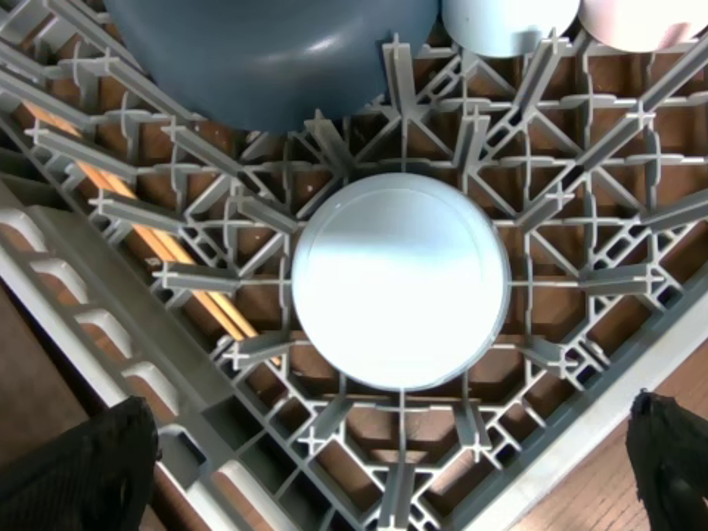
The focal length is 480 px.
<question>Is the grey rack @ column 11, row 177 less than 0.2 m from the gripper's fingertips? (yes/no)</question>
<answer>No</answer>
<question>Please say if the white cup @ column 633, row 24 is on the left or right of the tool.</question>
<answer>Right</answer>
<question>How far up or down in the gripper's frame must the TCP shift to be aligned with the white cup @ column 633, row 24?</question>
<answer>8.2 cm up</answer>
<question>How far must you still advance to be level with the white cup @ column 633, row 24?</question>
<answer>~20.5 cm</answer>
